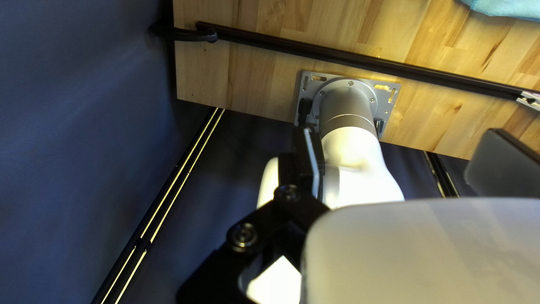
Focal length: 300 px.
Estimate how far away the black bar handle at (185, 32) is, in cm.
51.7
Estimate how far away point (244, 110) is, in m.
0.631
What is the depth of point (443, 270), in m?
0.062
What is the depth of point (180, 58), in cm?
58.3
